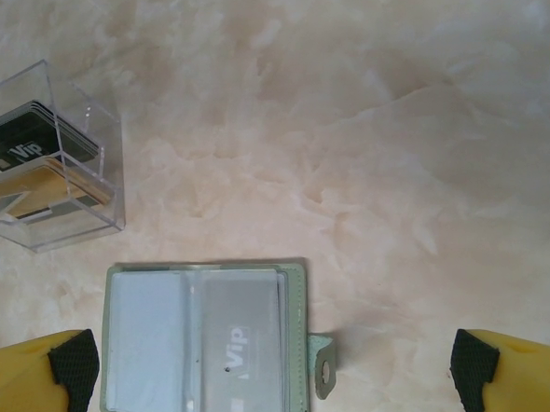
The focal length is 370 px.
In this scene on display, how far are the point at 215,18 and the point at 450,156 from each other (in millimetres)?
200

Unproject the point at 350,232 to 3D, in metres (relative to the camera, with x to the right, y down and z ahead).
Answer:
(0.043, 0.015, 0.212)

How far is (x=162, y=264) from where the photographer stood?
26.3 cm

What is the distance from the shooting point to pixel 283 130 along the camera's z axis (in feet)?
0.788

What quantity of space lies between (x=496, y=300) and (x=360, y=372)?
3.09 inches

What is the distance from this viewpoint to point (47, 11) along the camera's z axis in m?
0.374

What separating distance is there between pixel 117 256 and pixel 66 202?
0.058m

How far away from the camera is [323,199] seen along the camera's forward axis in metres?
0.222

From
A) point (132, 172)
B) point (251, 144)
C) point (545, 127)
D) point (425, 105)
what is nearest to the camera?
point (545, 127)

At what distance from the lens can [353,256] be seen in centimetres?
20.9

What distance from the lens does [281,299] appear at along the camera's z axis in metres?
0.218

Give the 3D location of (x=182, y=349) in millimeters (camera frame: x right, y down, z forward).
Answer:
(-61, 94, 238)

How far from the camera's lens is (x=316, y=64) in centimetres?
23.8

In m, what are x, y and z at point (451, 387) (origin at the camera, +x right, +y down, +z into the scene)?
(0.087, 0.090, 0.179)

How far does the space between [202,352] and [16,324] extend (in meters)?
0.201

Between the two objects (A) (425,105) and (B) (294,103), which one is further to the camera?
(B) (294,103)

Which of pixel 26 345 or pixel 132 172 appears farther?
pixel 132 172

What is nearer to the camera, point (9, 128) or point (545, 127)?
point (545, 127)

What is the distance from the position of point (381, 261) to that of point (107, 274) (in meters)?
0.204

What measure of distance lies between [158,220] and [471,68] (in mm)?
223

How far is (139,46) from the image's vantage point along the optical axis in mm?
309

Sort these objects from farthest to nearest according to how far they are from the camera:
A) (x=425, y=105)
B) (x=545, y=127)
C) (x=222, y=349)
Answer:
1. (x=222, y=349)
2. (x=425, y=105)
3. (x=545, y=127)

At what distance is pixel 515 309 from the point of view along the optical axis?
0.174 metres
